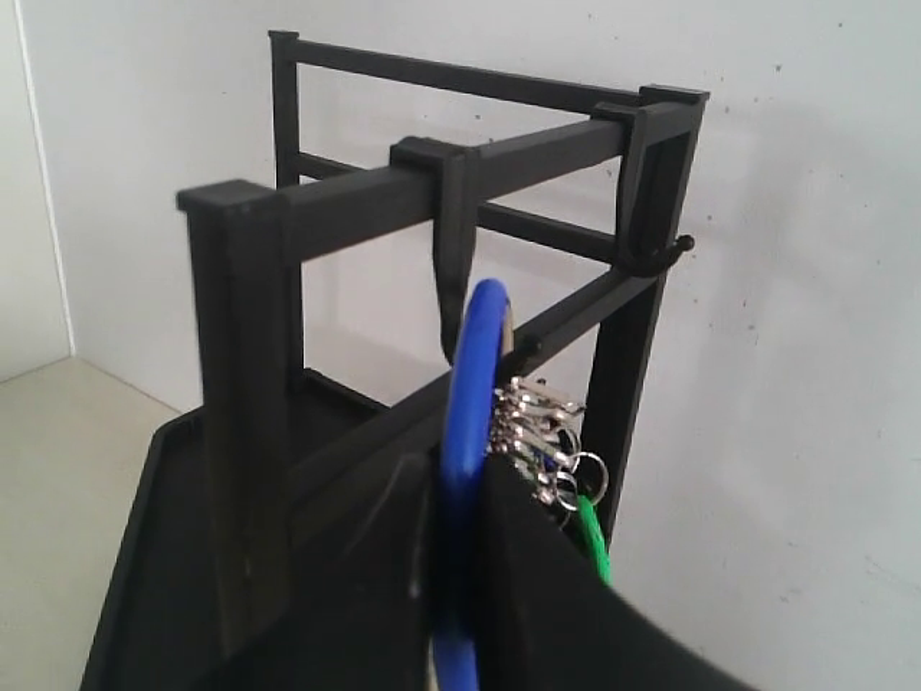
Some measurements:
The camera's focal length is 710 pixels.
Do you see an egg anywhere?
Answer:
No.
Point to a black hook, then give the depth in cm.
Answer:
x=449, y=275, 14.9 centimetres
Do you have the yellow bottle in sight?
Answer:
No.
